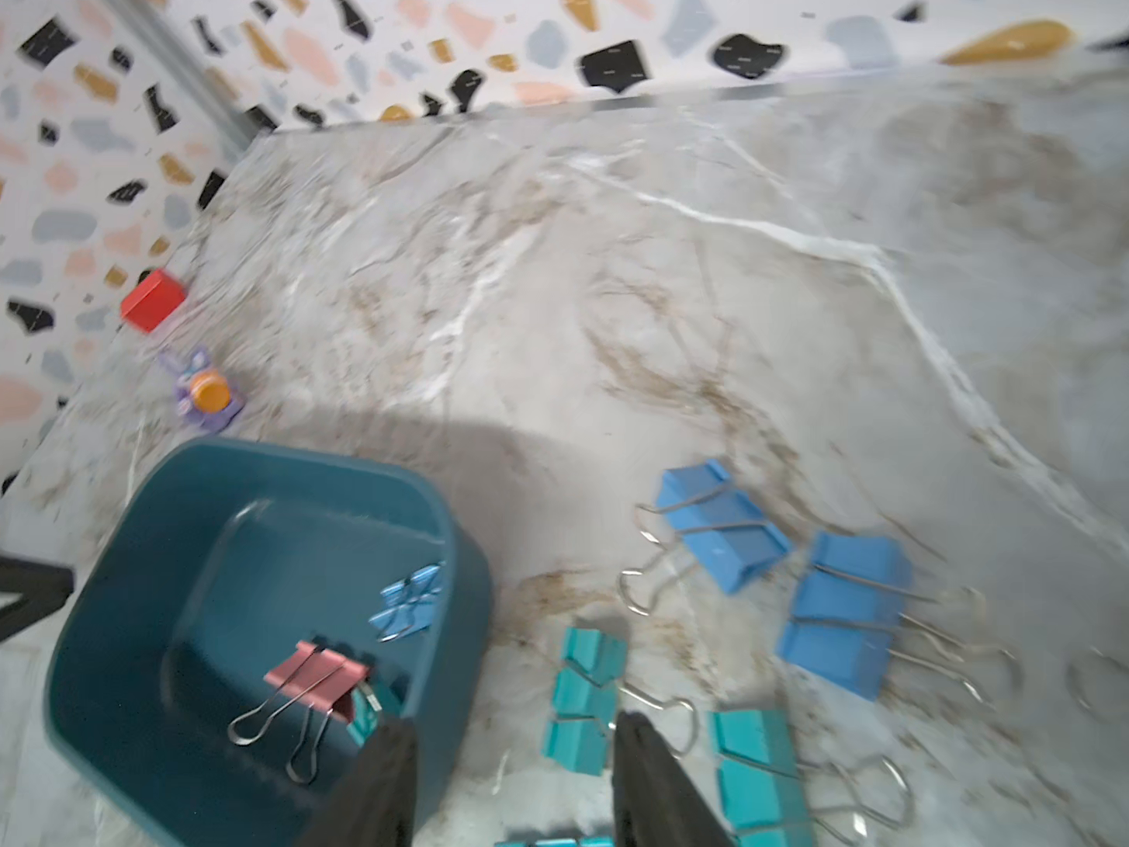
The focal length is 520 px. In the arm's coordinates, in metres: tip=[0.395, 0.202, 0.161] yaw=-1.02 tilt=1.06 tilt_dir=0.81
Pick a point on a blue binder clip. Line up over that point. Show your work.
Blue binder clip: pixel (714, 517)
Where the gripper would land: (667, 762)
Offset right in the image ≈ 0.036 m
Offset up in the image ≈ 0.081 m
Image right, in the arm's axes = (cos(yaw), sin(yaw)) = (cos(-1.02), sin(-1.02)) = (0.523, -0.852)
Image up, in the arm's axes = (-sin(yaw), cos(yaw)) = (0.852, 0.523)
Move = offset right × image right + offset up × image up = 0.036 × (0.523, -0.852) + 0.081 × (0.852, 0.523) = (0.088, 0.012) m
Goal = tip + move = (0.395, 0.202) + (0.088, 0.012) = (0.483, 0.214) m
Distance to move = √(0.088² + 0.012²) = 0.089 m
Lined up before moving (within 0.02 m)? 0.089 ≥ 0.02, so no
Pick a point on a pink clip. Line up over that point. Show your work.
Pink clip: pixel (310, 663)
Where the gripper would land: (667, 762)
Offset right in the image ≈ -0.180 m
Offset up in the image ≈ 0.044 m
Image right, in the arm's axes = (cos(yaw), sin(yaw)) = (cos(-1.02), sin(-1.02)) = (0.523, -0.852)
Image up, in the arm's axes = (-sin(yaw), cos(yaw)) = (0.852, 0.523)
Move = offset right × image right + offset up × image up = -0.180 × (0.523, -0.852) + 0.044 × (0.852, 0.523) = (-0.057, 0.176) m
Goal = tip + move = (0.395, 0.202) + (-0.057, 0.176) = (0.338, 0.378) m
Distance to move = √((-0.057)² + 0.176²) = 0.185 m
Lined up before moving (within 0.02 m)? 0.185 ≥ 0.02, so no
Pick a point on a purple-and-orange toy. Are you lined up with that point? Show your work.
Purple-and-orange toy: pixel (207, 394)
Where the gripper would land: (667, 762)
Offset right in the image ≈ -0.307 m
Offset up in the image ≈ 0.228 m
Image right, in the arm's axes = (cos(yaw), sin(yaw)) = (cos(-1.02), sin(-1.02)) = (0.523, -0.852)
Image up, in the arm's axes = (-sin(yaw), cos(yaw)) = (0.852, 0.523)
Move = offset right × image right + offset up × image up = -0.307 × (0.523, -0.852) + 0.228 × (0.852, 0.523) = (0.034, 0.381) m
Goal = tip + move = (0.395, 0.202) + (0.034, 0.381) = (0.429, 0.583) m
Distance to move = √(0.034² + 0.381²) = 0.383 m
Lined up (within 0.02 m)? 0.383 ≥ 0.02, so no
